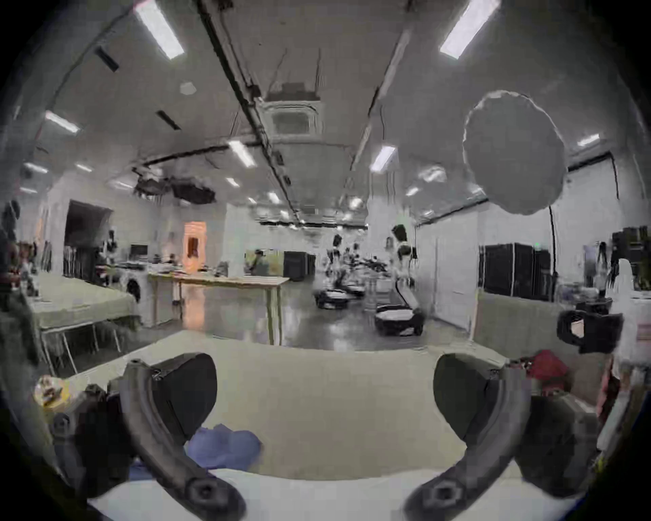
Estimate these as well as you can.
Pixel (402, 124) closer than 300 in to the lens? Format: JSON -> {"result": true}
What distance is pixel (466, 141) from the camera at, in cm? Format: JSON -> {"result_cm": 101.5}
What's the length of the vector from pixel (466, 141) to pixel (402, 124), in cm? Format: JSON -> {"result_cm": 481.4}
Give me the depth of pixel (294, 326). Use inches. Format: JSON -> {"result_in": 111.3}
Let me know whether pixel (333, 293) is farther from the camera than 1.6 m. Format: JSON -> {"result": true}
